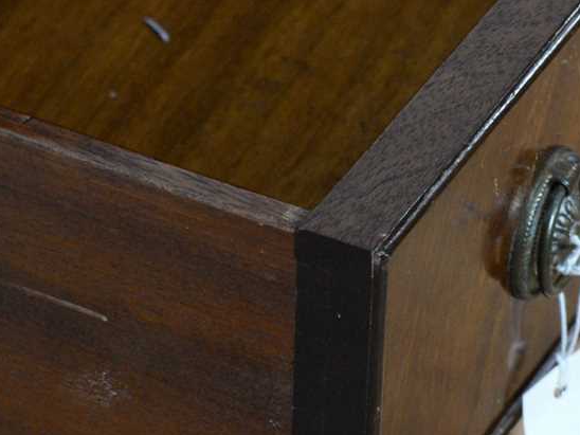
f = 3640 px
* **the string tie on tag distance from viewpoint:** 0.87 m
